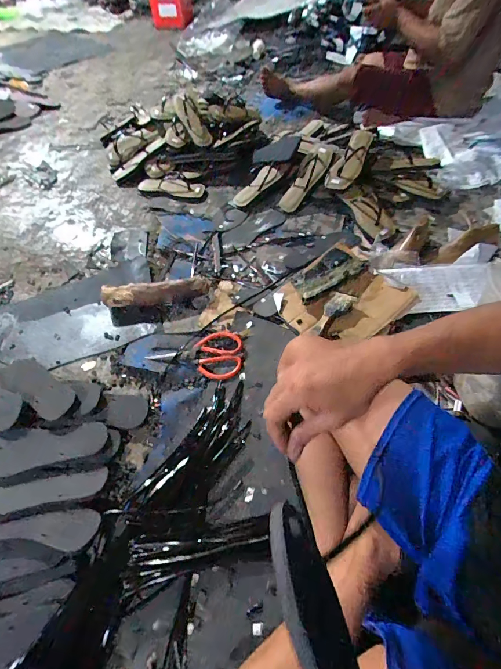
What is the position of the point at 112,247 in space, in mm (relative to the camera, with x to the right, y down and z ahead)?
(-402, -253, 1014)

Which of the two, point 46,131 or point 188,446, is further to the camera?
point 46,131

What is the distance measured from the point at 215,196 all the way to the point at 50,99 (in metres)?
1.192

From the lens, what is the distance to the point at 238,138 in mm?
1215

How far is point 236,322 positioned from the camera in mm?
807

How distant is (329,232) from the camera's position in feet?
3.277

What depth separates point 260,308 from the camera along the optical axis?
83.2 centimetres

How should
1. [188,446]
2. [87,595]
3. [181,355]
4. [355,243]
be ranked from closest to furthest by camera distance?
1. [87,595]
2. [188,446]
3. [181,355]
4. [355,243]

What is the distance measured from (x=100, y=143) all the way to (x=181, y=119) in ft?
1.496

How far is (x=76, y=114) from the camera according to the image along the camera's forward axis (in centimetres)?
162.8

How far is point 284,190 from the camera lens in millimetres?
1059

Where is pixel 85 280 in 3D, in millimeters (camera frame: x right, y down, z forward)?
(-455, -148, 958)

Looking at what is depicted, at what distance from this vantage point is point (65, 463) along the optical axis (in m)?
0.625

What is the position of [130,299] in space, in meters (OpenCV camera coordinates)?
(-0.287, -0.084, 0.830)

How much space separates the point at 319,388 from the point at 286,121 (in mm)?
1429

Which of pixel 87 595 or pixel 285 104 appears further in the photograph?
pixel 285 104

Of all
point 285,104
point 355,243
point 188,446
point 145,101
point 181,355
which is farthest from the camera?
point 145,101

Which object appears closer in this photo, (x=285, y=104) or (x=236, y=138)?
(x=236, y=138)

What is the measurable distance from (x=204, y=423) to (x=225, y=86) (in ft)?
6.165

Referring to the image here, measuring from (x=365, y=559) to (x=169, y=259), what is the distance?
0.815 meters

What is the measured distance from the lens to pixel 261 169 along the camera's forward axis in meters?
1.099

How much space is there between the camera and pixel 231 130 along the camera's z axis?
1.225 metres

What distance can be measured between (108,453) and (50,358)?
0.298 m
